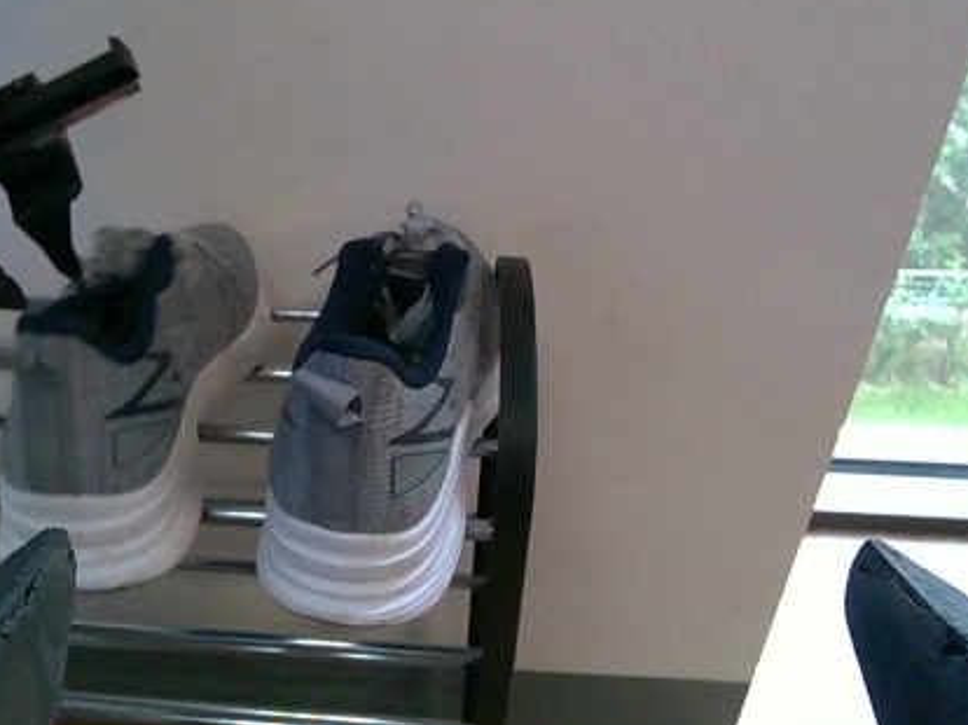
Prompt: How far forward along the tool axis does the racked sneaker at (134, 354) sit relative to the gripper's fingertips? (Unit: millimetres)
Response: 245 millimetres

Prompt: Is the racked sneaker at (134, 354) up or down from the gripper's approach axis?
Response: Down

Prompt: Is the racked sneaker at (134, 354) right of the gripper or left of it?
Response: Left

